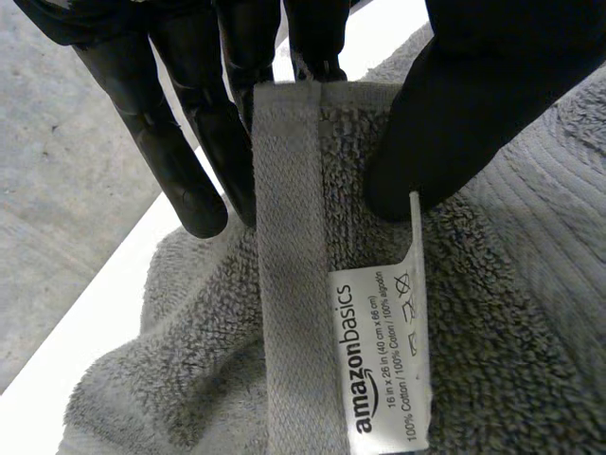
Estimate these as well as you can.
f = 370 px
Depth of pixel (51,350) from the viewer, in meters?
0.434 meters

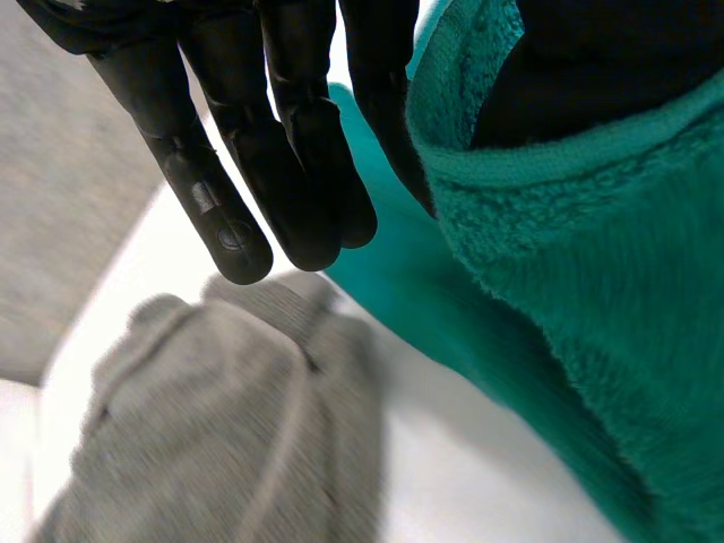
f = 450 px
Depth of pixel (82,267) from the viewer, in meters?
0.614 meters

